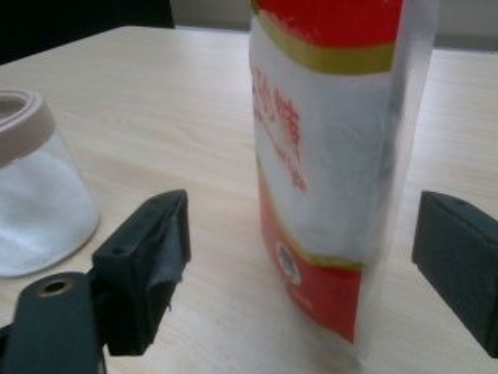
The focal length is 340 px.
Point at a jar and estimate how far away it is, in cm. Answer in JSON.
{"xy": [19, 215], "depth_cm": 18.8}
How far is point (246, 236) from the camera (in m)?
0.229
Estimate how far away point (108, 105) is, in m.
0.416
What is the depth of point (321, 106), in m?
0.092
